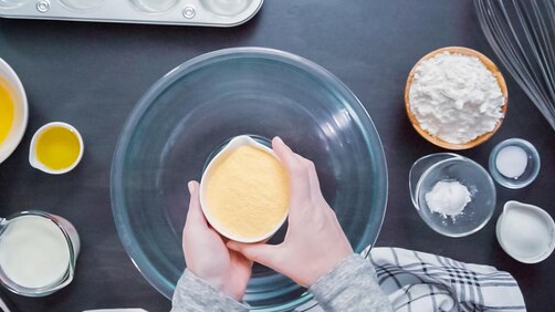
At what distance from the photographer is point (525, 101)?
90 centimetres

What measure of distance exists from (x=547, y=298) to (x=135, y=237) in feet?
2.15

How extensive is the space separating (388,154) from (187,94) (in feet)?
1.08

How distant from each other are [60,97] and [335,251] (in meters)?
0.50

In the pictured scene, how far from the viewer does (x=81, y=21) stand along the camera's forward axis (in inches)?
33.8

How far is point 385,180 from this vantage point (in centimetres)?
80

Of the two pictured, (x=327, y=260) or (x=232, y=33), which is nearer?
(x=327, y=260)

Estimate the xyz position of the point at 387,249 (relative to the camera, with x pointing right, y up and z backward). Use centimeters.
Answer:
(17, -14, -84)

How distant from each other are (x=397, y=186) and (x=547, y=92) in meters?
0.29

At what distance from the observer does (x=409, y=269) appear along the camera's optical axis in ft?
2.73

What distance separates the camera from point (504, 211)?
87 centimetres

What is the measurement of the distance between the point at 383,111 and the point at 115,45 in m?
0.44

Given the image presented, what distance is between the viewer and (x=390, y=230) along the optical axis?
0.87 meters

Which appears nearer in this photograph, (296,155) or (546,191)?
(296,155)

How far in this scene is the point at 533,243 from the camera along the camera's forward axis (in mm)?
875

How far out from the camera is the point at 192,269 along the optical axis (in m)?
0.69

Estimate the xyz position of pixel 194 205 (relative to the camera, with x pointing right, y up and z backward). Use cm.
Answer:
(-11, -7, -73)

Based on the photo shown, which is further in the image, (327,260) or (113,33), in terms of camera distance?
(113,33)

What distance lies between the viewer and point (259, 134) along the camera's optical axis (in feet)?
2.70

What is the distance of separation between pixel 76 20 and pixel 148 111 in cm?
19

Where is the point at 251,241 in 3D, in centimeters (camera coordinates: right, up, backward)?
(-3, -11, -71)
